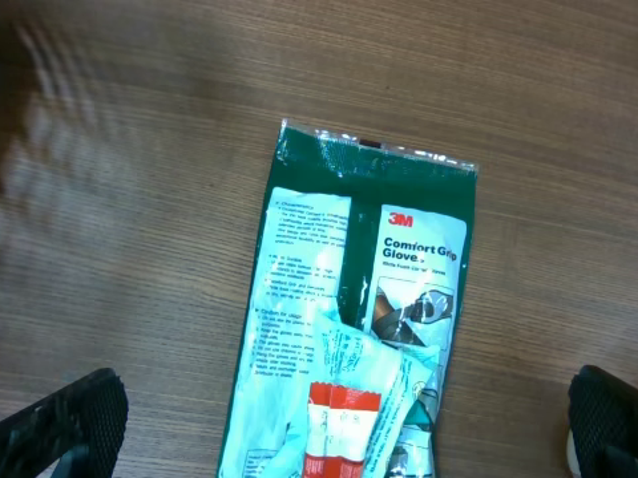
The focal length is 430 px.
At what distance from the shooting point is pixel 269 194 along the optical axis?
10.95 inches

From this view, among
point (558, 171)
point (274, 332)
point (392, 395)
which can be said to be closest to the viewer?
point (392, 395)

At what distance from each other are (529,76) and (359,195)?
16.8 centimetres

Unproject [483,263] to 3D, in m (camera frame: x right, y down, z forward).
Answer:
(0.112, 0.017, 0.287)

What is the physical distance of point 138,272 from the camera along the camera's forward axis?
272 mm

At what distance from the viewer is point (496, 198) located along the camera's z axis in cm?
29.5

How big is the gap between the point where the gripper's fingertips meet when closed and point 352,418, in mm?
114

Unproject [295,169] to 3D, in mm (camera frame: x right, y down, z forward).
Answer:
(-14, -45, 281)

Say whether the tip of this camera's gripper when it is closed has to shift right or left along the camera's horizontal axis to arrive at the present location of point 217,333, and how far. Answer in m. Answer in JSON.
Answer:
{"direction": "left", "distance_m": 0.068}

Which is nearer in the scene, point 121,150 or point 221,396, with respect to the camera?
point 221,396

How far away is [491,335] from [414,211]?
0.321 ft

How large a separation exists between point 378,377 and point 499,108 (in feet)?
0.705

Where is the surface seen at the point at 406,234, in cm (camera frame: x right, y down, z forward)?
(5.6, -0.3, 27.1)

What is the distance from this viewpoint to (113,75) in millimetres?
292

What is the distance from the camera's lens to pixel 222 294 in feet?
0.895

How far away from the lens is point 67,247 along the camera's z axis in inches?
10.69

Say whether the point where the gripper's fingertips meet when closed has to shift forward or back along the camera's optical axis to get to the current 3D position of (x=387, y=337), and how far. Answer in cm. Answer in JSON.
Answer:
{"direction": "forward", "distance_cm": 16.5}

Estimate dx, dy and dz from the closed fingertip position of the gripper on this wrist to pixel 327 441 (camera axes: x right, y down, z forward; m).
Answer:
(-0.002, 0.060, 0.104)

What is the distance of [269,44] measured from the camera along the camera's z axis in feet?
0.994

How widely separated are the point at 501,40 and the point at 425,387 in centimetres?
26.0

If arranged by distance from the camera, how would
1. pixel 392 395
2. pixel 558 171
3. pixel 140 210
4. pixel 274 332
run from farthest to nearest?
pixel 558 171
pixel 140 210
pixel 274 332
pixel 392 395

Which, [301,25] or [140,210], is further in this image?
[301,25]

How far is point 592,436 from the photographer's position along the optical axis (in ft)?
0.264

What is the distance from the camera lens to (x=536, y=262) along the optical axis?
29.0 centimetres

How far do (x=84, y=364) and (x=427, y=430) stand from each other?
20.4 centimetres

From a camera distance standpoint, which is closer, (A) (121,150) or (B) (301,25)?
(A) (121,150)

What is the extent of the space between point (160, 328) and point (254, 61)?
186 mm
